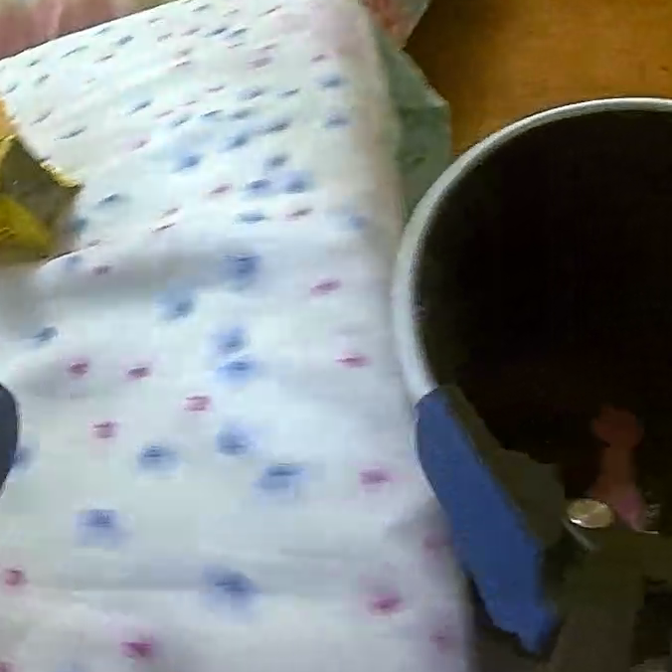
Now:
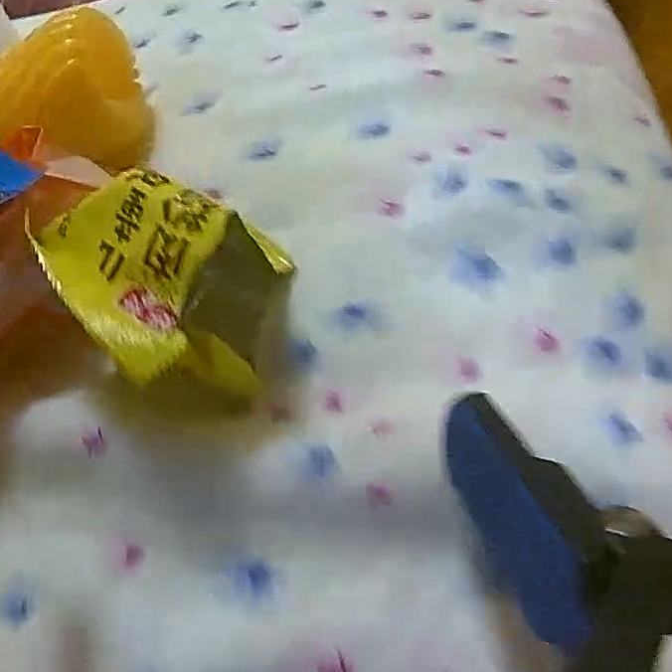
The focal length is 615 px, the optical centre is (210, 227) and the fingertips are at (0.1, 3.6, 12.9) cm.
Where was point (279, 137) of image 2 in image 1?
[85, 123]
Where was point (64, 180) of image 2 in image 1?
out of view
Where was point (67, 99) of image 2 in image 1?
out of view
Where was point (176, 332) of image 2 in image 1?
out of view
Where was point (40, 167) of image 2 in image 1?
out of view
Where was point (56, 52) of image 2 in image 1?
out of view
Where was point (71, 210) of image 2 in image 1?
out of view
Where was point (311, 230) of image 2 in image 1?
[94, 166]
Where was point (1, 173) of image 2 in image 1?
out of view
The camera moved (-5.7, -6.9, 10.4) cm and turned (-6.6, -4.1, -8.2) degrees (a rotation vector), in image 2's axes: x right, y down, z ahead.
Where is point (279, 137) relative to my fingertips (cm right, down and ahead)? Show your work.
In image 1: (85, 123)
Lens distortion: small
With the camera's turn undone = (85, 123) rotated by (6.6, 4.1, 8.2) degrees = (149, 36)
Disparity in x = 149 - 279 = -130 px
Pixels from centre = 149 - 210 = -61 px
Depth = (focal length * move right - pixels from centre * move ahead) / disparity = (615 * (-5.7) - (-61) * 10.4) / (-130) = (-3505.5 - (-634.4)) / (-130) = -2871.1 / (-130) = 22.1 cm
Right of the camera = (x - centre x) * depth / focal length = (279 - 210) * 22.1 / 615 = 2.5 cm
Down from the camera = (y - centre y) * depth / focal length = (137 - 227) * 22.1 / 615 = -3.2 cm
Offset = (right, down, depth) - fingertips = (2.5, -3.2, 22.1) - (0.1, 3.6, 12.9) = (2.4, -6.8, 9.2) cm
Is that point where the fingertips would close? no
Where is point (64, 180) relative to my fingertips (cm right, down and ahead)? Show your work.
In image 1: out of view, so can't triangulate
Depth by eye ~ 17.0 cm
Right of the camera = (x - centre x) * depth / focal length = (64 - 210) * 17.0 / 615 = -4.0 cm
Down from the camera = (y - centre y) * depth / focal length = (180 - 227) * 17.0 / 615 = -1.3 cm
Offset = (right, down, depth) - fingertips = (-4.0, -1.3, 17.0) - (0.1, 3.6, 12.9) = (-4.1, -4.9, 4.1) cm
Is that point where the fingertips would close? no
